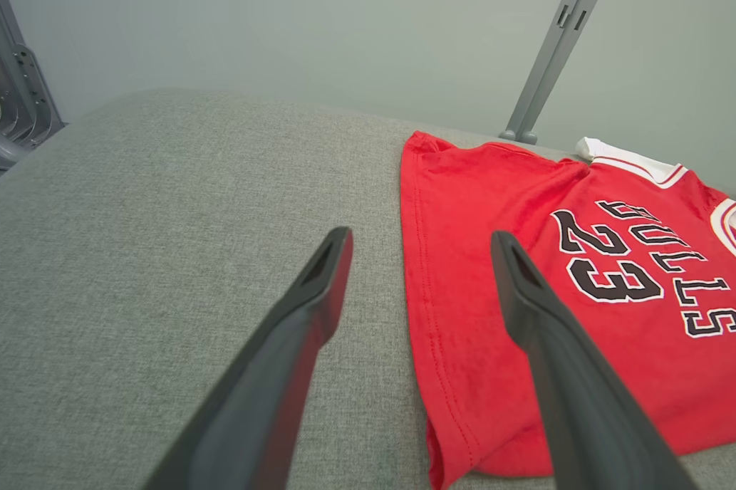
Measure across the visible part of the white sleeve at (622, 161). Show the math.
Real size: about 13.3 cm
Endpoints: (576, 147), (679, 179)
Size in pixels = sqrt((679 - 576)^2 + (179 - 147)^2) = 108 px
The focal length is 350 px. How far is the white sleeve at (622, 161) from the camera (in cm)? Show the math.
Distance = focal length * real size / size in pixels = 350 * 13.3 / 108 = 43.1 cm
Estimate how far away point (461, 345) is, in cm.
20.2
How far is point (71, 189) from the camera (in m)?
0.233
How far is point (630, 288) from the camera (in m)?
0.269
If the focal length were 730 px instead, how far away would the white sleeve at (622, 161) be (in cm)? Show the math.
Distance = focal length * real size / size in pixels = 730 * 13.3 / 108 = 89.9 cm
